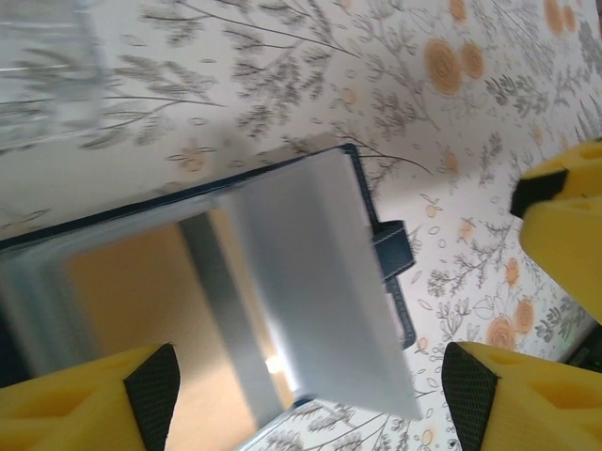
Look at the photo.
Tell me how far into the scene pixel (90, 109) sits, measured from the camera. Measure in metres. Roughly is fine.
It's 0.13 metres away.

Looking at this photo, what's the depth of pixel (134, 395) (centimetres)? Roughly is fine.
It's roughly 7 centimetres from the lens.

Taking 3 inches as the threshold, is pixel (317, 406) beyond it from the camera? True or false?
True.

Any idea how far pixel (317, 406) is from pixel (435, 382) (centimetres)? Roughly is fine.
Around 9 centimetres.

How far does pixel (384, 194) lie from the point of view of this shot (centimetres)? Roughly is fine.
About 21 centimetres.

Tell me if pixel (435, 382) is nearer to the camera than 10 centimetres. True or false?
False.

